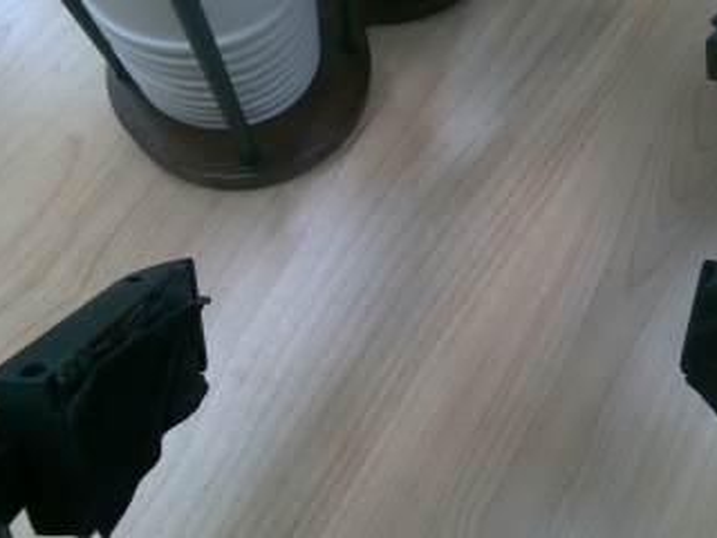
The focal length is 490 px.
which is deeper the spot at pixel [637, 59] or the white cups @ [267, 63]
Options: the spot at pixel [637, 59] | the white cups @ [267, 63]
=> the spot at pixel [637, 59]
please estimate depth for the spot at pixel [28, 308]
Options: 7 in | 15 in | 4 in | 32 in
=> 7 in
how far away is the spot at pixel [650, 50] from the camera in this shot
Options: 18 in | 9 in | 83 in | 39 in
=> 9 in
which is deeper the spot at pixel [45, 337] or the spot at pixel [169, 59]
Options: the spot at pixel [169, 59] | the spot at pixel [45, 337]
=> the spot at pixel [169, 59]
What is the distance between the white cups @ [267, 63] and the spot at pixel [28, 308], measured point to point?
Options: 5 in | 2 in | 1 in | 10 in
=> 5 in
How far is the spot at pixel [576, 247] from where the picture was taken?
Options: 5 in | 19 in | 12 in | 7 in
=> 7 in
How far does the spot at pixel [559, 397] lie from the point of view of this shot?
Options: 4 in | 7 in
=> 7 in
